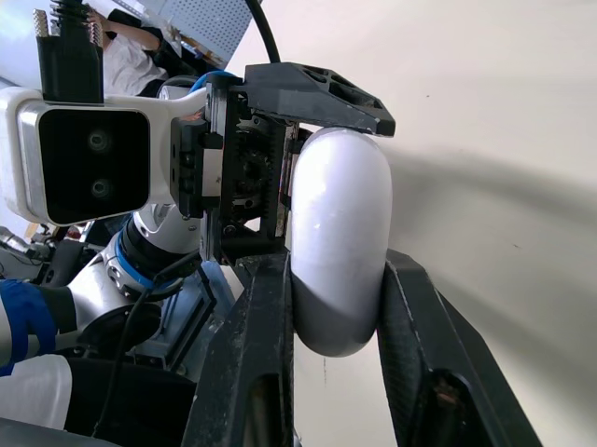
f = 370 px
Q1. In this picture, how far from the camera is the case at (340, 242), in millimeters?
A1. 73 millimeters.

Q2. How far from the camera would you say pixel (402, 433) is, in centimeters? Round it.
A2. 7 centimeters.

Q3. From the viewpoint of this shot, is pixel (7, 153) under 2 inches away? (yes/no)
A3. No.

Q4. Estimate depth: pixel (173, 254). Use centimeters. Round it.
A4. 29 centimeters.

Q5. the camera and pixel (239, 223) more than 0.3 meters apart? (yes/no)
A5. No.

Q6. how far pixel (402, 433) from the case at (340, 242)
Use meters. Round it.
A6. 0.04 meters.

